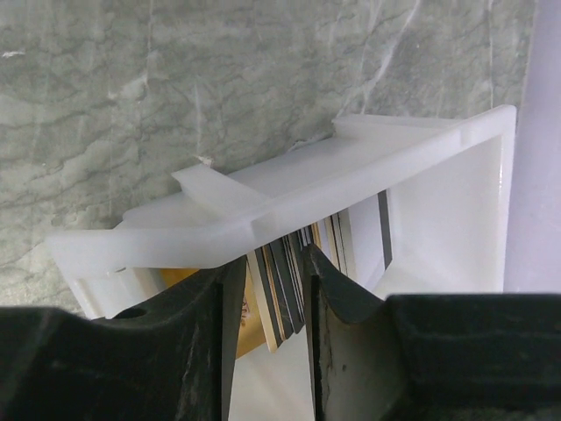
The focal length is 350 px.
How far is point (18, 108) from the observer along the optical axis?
122 mm

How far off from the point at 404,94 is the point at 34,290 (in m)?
0.22

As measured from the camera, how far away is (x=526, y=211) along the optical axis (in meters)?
0.36

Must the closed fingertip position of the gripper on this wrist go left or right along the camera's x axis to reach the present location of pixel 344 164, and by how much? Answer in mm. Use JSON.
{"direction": "right", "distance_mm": 26}

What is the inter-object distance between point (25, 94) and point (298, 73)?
0.12m

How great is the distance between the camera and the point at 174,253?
3.60 inches

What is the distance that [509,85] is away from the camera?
272mm

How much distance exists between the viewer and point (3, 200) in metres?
0.13

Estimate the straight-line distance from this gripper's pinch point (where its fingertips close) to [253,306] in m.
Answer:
0.04

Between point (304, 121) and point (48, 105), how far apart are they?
114 millimetres

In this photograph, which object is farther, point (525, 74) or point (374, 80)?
point (525, 74)

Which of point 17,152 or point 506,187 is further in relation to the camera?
point 506,187

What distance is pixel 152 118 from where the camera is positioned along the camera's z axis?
14.6 cm

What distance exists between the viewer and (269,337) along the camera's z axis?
17.6 centimetres

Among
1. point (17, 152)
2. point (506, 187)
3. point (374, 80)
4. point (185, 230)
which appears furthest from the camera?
point (374, 80)

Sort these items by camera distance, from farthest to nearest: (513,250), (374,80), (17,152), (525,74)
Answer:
(513,250)
(525,74)
(374,80)
(17,152)

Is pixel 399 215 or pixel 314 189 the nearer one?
pixel 314 189

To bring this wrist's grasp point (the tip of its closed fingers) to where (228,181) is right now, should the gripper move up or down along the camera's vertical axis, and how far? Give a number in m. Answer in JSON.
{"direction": "up", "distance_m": 0.027}

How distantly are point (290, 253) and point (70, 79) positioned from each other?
0.383 ft

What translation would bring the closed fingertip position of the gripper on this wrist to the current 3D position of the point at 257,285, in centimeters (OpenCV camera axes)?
(-1.1, 2.0, 1.4)

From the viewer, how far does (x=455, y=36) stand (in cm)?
22.6

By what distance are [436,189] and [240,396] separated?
14.5 centimetres

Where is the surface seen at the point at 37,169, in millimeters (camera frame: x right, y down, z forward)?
(-95, -15, 130)

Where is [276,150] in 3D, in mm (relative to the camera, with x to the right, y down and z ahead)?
(-5, -30, 180)

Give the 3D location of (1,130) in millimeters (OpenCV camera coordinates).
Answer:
(-102, -28, 122)

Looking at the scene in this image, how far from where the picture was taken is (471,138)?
0.432ft

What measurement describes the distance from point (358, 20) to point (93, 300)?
183 millimetres
